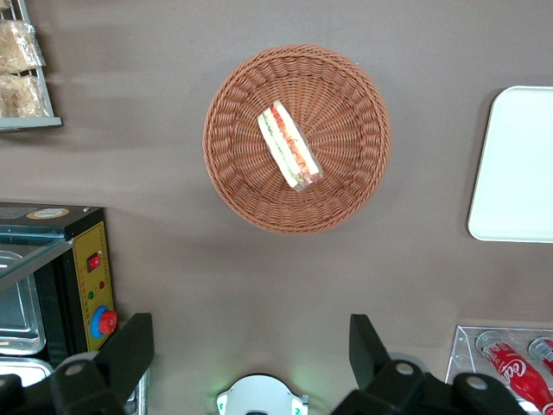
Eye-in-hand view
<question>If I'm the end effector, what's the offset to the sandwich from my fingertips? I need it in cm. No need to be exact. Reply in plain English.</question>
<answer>Looks like 3 centimetres right, 9 centimetres up and 34 centimetres forward.</answer>
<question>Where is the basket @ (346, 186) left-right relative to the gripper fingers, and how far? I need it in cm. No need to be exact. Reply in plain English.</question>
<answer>Should be 13 centimetres right.</answer>
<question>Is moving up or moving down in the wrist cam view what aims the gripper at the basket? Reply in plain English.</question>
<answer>Shift up, then it points at the basket.</answer>
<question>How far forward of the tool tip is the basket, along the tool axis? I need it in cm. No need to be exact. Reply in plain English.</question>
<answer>42 centimetres.</answer>
